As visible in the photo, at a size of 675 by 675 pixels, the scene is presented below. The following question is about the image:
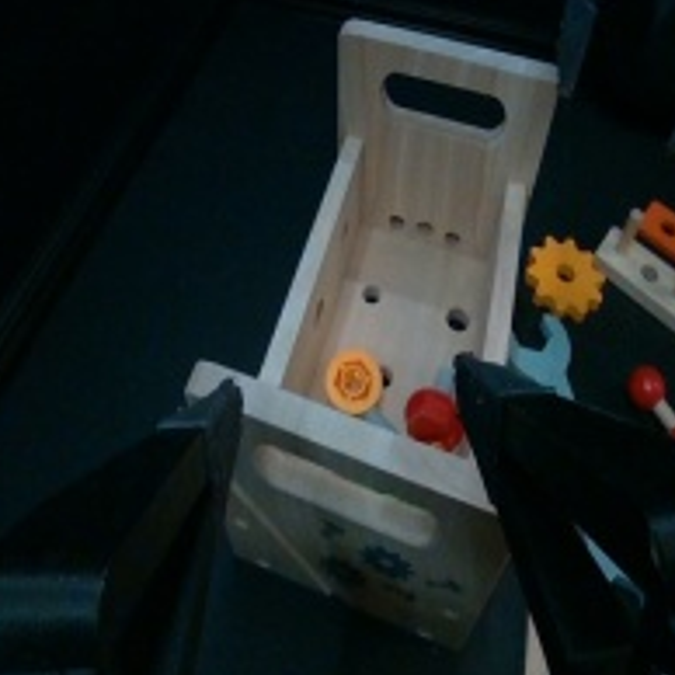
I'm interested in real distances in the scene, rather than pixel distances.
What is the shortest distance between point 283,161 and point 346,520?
0.959ft

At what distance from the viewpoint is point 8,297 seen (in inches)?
14.86

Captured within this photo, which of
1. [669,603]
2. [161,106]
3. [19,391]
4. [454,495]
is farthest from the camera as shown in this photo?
[161,106]

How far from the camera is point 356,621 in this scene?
1.005 feet

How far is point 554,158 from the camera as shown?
0.47 m

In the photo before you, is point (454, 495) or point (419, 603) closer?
point (454, 495)

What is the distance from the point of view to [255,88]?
509 mm

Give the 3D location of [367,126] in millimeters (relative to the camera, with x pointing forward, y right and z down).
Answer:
(355, 19, -104)

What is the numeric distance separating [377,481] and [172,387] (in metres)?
0.21

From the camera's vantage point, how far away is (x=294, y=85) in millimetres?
512

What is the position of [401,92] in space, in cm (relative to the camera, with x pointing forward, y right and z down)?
(51.3, 6.1, -17.6)

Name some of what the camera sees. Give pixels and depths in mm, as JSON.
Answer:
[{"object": "toolbox", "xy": [467, 144], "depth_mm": 345}]

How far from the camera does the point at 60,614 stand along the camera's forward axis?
7.0cm

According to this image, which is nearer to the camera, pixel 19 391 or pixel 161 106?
pixel 19 391

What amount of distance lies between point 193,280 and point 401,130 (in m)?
0.18

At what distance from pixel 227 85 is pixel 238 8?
0.10 meters

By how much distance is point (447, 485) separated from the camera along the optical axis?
194 millimetres

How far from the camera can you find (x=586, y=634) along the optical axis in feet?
0.34
